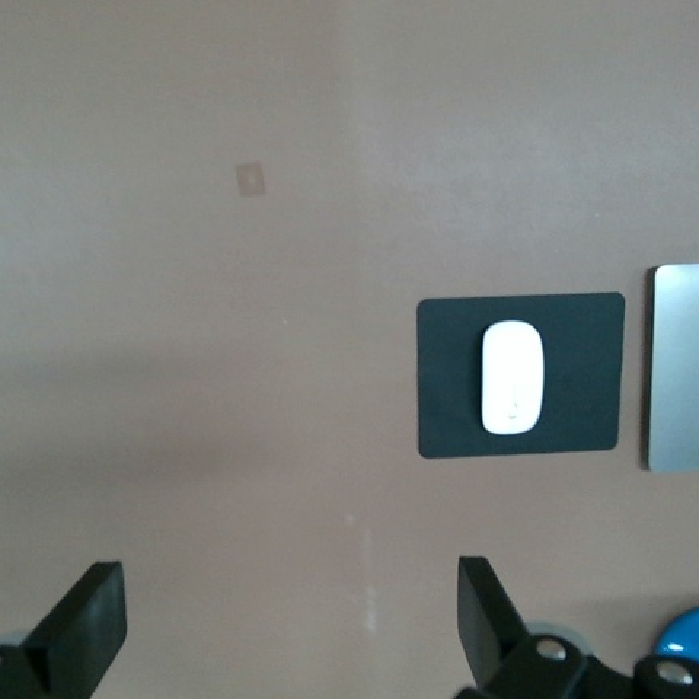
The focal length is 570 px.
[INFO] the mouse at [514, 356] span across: 2.4 inches.
